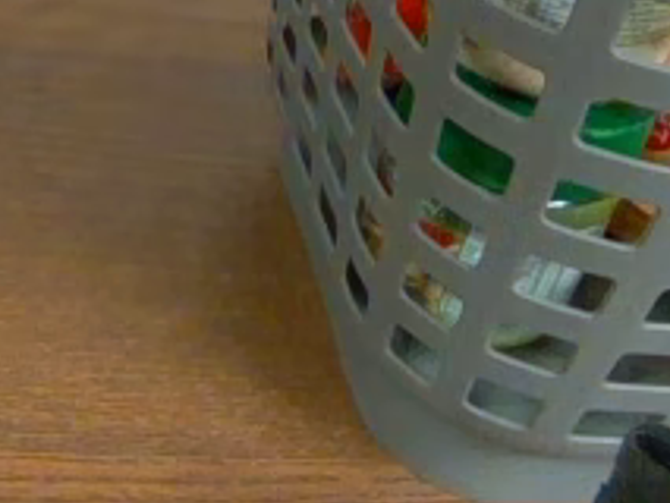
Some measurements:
> Which is nearest the camera out of pixel (x=155, y=1) and pixel (x=410, y=451)?
pixel (x=410, y=451)
> Can you tell me which is farther away, pixel (x=297, y=290) or pixel (x=564, y=328)?
pixel (x=297, y=290)
> quick q: pixel (x=202, y=319) under 80cm from the cam?
yes
> how far is pixel (x=564, y=328) from pixel (x=297, y=290) in real life
Report lengths in centimeters.
12.5
